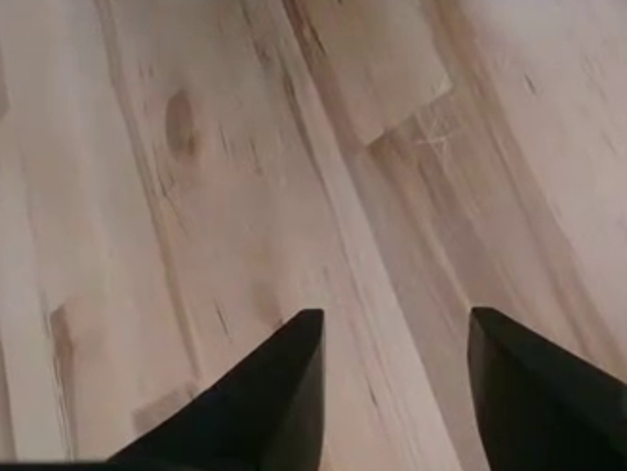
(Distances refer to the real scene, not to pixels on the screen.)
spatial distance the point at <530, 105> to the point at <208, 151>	13.0 centimetres
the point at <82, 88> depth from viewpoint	31.3 centimetres
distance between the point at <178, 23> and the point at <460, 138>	15.0 centimetres
